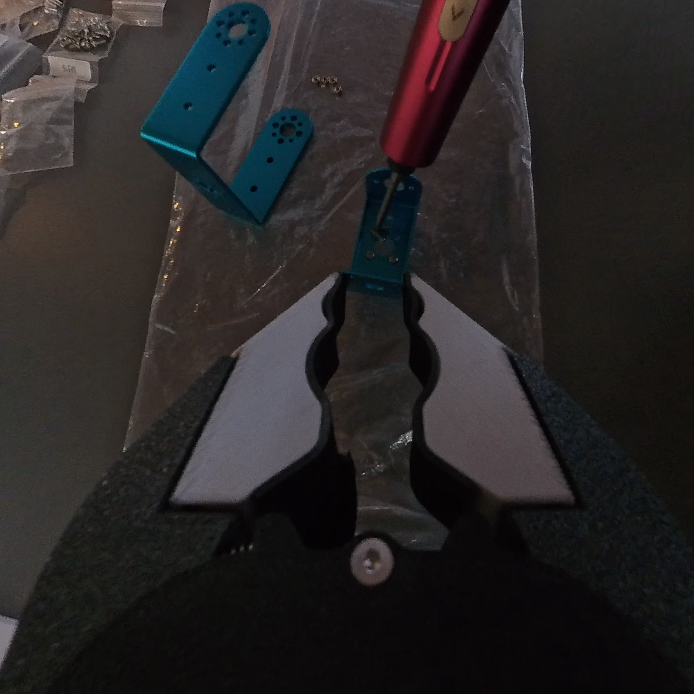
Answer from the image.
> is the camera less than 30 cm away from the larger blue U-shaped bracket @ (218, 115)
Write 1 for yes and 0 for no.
1
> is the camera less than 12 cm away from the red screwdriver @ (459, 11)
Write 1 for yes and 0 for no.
1
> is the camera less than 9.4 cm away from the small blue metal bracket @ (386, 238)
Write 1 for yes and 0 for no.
0
